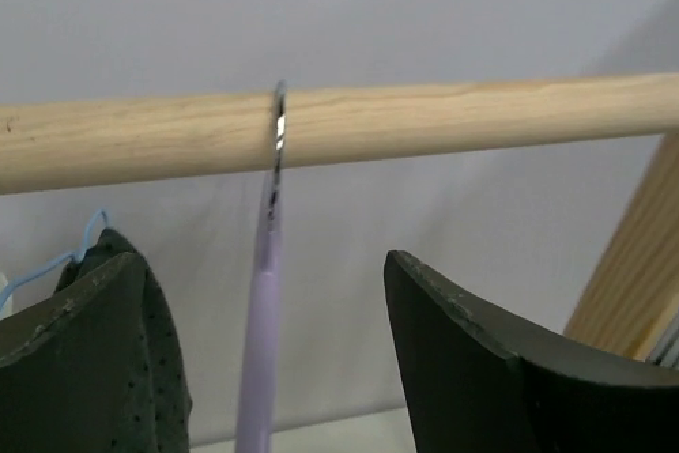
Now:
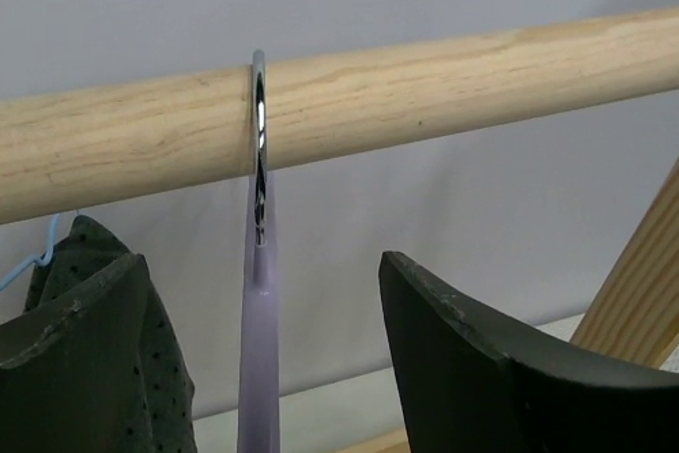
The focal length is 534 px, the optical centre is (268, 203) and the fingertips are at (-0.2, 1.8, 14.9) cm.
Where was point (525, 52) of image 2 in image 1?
[481, 96]
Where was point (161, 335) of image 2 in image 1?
[168, 343]
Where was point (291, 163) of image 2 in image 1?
[302, 164]
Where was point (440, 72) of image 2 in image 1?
[416, 105]
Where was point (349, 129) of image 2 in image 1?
[344, 140]
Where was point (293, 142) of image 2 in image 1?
[303, 146]
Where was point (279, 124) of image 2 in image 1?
[294, 131]
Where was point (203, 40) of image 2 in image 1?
[231, 82]
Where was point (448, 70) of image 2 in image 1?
[422, 104]
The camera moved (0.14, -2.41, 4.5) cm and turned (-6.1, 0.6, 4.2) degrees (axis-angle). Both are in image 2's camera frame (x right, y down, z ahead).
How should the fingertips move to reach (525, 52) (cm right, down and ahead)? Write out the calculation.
Same point in image 1: (481, 96)
Lens distortion: small
Corrected for the turn = (481, 96) rotated by (6.1, -0.6, -4.2) degrees = (470, 20)
Disparity in x = 470 - 525 = -55 px
Pixels from centre = 470 - 268 = 202 px
Depth = (focal length * move right - pixels from centre * move ahead) / disparity = (534 * 0.14 - 202 * 4.5) / (-55) = (74.76 - 909) / (-55) = -834.24 / (-55) = 15.2 cm
Right of the camera = (x - centre x) * depth / focal length = (525 - 268) * 15.2 / 534 = 7.3 cm
Down from the camera = (y - centre y) * depth / focal length = (52 - 203) * 15.2 / 534 = -4.3 cm
Offset = (right, down, depth) - fingertips = (7.3, -4.3, 15.2) - (-0.2, 1.8, 14.9) = (7.5, -6.1, 0.3) cm
Between the fingers? no
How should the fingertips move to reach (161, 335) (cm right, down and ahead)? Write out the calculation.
Same point in image 1: (168, 343)
Lens distortion: small
Corrected for the turn = (168, 343) rotated by (6.1, -0.6, -4.2) degrees = (173, 291)
Disparity in y = 291 - 335 = -44 px
Pixels from centre = 291 - 203 = 88 px
Depth = (focal length * move down - pixels from centre * move ahead) / disparity = (534 * (-2.41) - 88 * 4.5) / (-44) = (-1286.94 - 396) / (-44) = -1682.94 / (-44) = 38.2 cm
Right of the camera ~ -7.8 cm
Down from the camera ~ 9.6 cm
Offset = (right, down, depth) - fingertips = (-7.8, 9.6, 38.2) - (-0.2, 1.8, 14.9) = (-7.6, 7.8, 23.3) cm
Between the fingers? no
